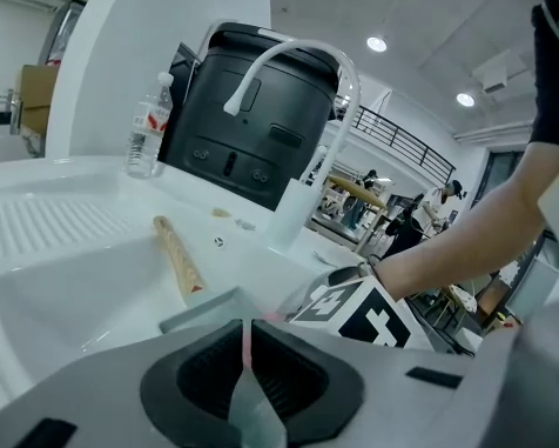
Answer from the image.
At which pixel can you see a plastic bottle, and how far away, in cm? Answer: column 145, row 127, 26.4 cm
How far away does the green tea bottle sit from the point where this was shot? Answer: The camera can't see the green tea bottle from here.
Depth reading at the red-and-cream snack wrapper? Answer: I'd need a view that shows the red-and-cream snack wrapper, and this one doesn't.
